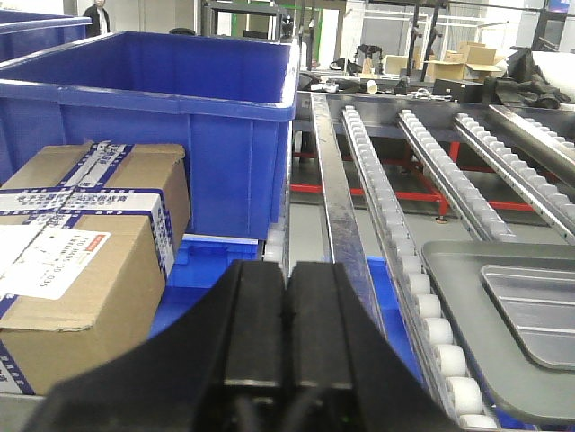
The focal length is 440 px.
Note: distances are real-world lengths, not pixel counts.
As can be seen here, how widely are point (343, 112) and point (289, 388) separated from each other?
1007 mm

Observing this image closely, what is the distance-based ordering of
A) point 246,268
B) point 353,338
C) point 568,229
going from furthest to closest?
point 568,229 → point 246,268 → point 353,338

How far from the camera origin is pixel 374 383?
73mm

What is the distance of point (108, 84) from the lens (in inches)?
31.45

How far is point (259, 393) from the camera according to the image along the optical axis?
0.076 metres

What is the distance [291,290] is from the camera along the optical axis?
0.103 meters

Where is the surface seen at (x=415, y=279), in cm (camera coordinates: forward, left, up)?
(47.4, -14.7, -8.8)

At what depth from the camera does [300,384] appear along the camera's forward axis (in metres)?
0.075

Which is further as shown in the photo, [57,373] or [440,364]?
[440,364]

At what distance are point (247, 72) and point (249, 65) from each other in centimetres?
1.4

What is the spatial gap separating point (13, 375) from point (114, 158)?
223 millimetres

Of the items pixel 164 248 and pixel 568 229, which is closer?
pixel 164 248

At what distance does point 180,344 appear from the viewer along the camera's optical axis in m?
0.079

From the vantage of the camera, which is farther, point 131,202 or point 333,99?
point 333,99

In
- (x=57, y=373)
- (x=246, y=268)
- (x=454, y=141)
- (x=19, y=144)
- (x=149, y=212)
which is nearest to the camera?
(x=246, y=268)

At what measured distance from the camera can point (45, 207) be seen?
383 millimetres

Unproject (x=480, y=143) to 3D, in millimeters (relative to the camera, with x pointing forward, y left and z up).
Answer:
(929, -423, 110)

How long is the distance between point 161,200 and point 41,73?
1.041ft

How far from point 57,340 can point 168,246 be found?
0.165 meters

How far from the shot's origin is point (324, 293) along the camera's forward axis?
0.101 metres

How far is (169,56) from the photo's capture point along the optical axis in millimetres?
879

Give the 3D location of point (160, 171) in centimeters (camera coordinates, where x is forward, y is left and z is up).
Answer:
(43.5, 11.4, 2.4)
